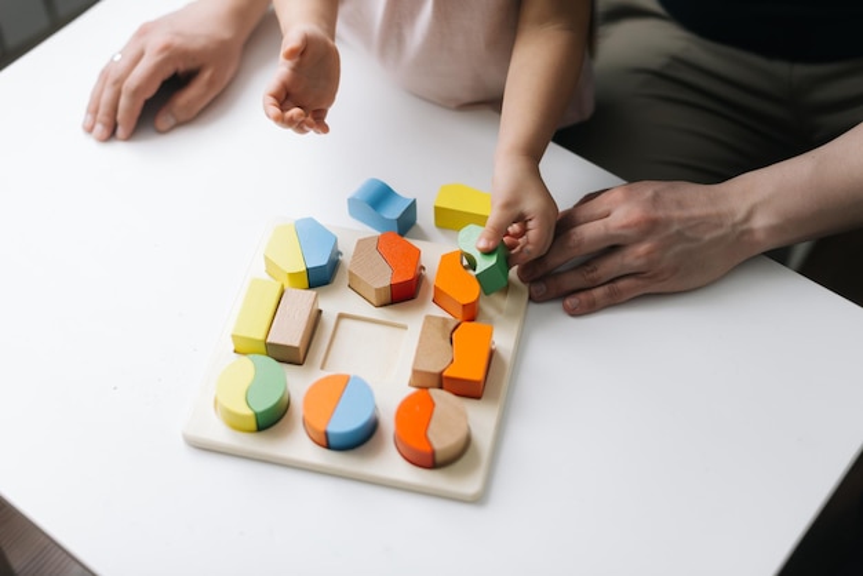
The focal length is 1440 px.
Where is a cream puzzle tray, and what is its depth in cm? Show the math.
Location: (385, 375)
Edges: (192, 411), (514, 356)
Apparent size = √((514 − 192)² + (411 − 356)²) = 327 px
True size ≈ 21.0 cm
Depth = focal length × true size / apparent size = 1440 × 21.0 / 327 = 92.5 cm
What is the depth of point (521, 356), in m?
0.948
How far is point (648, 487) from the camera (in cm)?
88.7
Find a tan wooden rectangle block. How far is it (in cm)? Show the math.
Location: (292, 325)
Edges: (283, 361), (303, 290)
Apparent size = √((303 − 283)² + (361 − 290)²) = 74 px
True size ≈ 4.8 cm
Depth = focal length × true size / apparent size = 1440 × 4.8 / 74 = 93.4 cm
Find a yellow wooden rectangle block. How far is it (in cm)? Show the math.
Location: (255, 316)
Edges: (243, 353), (268, 280)
Apparent size = √((268 − 243)² + (353 − 280)²) = 77 px
True size ≈ 5.0 cm
Depth = focal length × true size / apparent size = 1440 × 5.0 / 77 = 93.5 cm
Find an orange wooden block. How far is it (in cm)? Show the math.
Location: (432, 429)
Edges: (428, 389), (434, 467)
Apparent size = √((434 − 428)² + (467 − 389)²) = 78 px
True size ≈ 4.8 cm
Depth = focal length × true size / apparent size = 1440 × 4.8 / 78 = 88.6 cm
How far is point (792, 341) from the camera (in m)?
0.952
